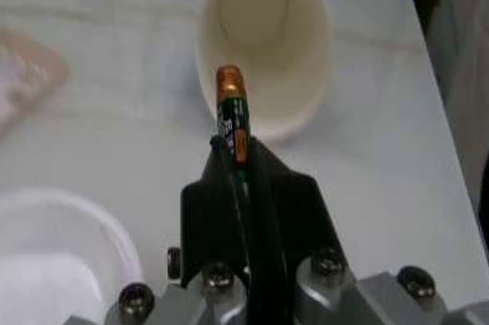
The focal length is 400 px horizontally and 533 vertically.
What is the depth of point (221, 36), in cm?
27.2
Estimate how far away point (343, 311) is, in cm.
8.4
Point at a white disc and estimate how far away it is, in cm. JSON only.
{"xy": [15, 299], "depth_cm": 19.6}
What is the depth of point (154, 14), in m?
0.42
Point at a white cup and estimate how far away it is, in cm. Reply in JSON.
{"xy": [261, 39], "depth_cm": 27.5}
